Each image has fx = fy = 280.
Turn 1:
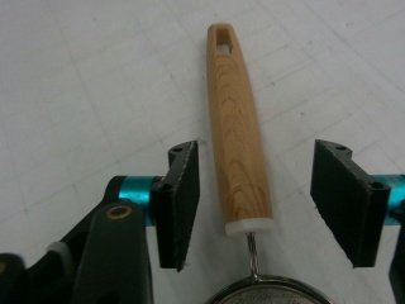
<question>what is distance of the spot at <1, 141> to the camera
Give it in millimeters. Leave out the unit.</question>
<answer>158</answer>
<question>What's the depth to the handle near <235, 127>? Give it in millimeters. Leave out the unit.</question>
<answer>124</answer>
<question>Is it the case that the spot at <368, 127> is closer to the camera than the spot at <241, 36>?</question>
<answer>Yes</answer>
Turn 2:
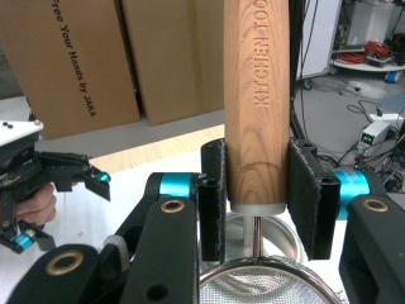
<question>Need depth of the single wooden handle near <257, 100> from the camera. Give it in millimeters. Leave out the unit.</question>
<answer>93</answer>
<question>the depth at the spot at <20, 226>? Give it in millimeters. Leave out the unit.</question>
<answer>288</answer>
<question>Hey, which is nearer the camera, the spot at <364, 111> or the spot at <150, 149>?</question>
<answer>spot at <150, 149></answer>
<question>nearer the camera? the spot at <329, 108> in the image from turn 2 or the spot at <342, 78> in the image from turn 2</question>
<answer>spot at <329, 108> in the image from turn 2</answer>
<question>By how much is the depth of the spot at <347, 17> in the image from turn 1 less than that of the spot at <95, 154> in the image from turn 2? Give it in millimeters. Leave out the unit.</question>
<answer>1592</answer>
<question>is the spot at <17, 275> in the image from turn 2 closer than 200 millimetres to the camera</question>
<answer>No</answer>
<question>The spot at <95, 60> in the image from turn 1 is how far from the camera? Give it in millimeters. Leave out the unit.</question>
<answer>176</answer>
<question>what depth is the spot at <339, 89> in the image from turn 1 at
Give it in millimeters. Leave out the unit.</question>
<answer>148</answer>
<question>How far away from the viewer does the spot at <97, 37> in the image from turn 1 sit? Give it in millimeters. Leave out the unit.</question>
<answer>185</answer>
